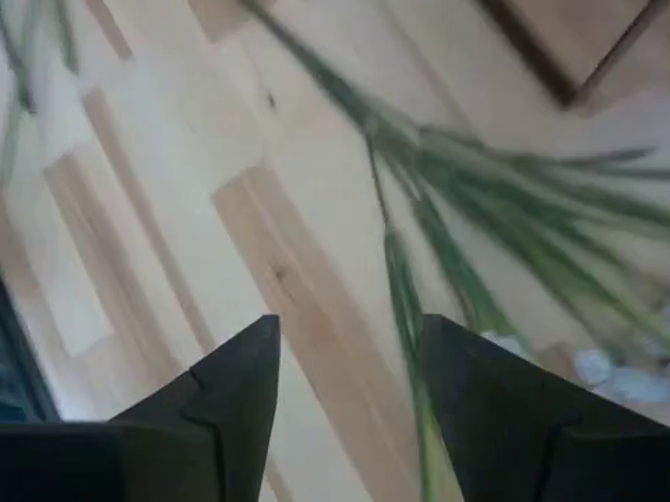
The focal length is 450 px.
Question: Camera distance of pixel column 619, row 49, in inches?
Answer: 8.4 inches

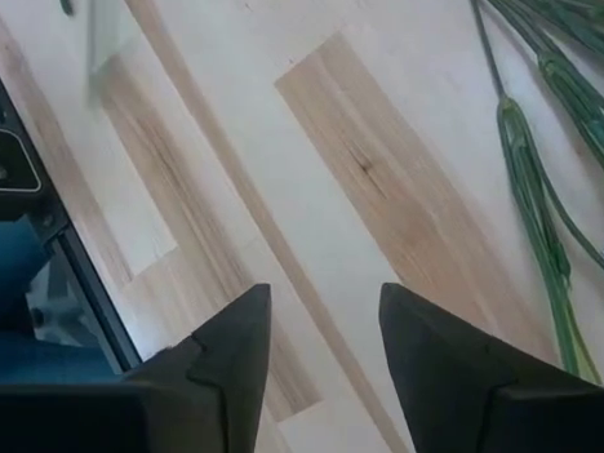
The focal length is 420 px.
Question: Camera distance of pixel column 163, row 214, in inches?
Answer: 8.6 inches

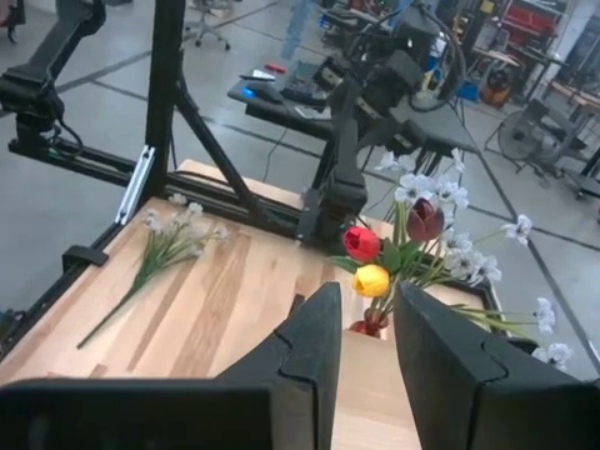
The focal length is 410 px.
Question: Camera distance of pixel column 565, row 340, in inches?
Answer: 85.8 inches

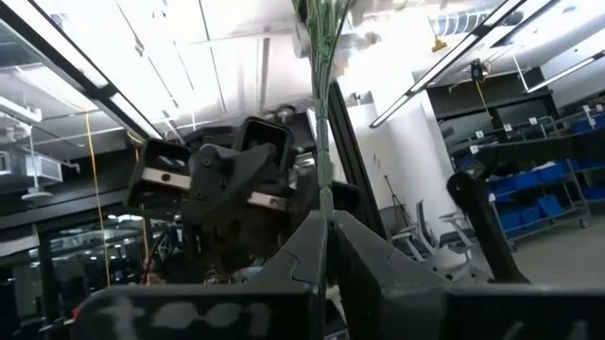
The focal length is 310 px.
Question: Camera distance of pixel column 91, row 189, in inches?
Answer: 170.3 inches

